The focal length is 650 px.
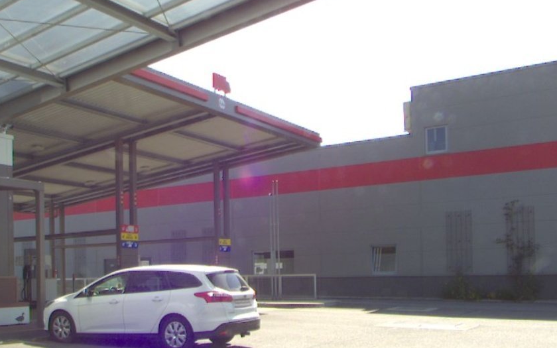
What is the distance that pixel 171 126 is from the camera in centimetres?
2179

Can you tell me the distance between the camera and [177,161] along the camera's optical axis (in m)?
27.6

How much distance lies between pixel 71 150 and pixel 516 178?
17.9 m

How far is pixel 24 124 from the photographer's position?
20.4 metres

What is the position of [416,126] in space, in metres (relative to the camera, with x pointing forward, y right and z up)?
(30.56, 5.96, 1.91)

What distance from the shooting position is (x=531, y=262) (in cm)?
2767

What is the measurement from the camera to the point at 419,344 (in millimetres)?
12956

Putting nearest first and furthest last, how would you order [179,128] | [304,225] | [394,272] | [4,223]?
[4,223] → [179,128] → [394,272] → [304,225]

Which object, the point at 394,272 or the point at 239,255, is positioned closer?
the point at 394,272

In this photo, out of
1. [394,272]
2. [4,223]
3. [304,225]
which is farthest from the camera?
[304,225]

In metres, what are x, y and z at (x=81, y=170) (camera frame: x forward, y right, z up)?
(27.35, -8.47, 0.19)

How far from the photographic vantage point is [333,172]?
106 ft

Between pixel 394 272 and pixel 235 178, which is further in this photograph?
pixel 235 178

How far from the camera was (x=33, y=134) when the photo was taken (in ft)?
68.0

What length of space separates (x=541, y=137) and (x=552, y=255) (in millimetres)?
4556

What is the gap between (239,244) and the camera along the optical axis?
112 ft

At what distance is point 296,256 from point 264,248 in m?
1.88

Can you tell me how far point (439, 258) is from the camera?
29386mm

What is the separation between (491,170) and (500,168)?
376 millimetres

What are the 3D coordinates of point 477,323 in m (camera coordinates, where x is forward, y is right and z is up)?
(18.18, 5.29, -3.92)

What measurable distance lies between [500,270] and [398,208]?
4.99 metres

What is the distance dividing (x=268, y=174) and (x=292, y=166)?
4.65 ft
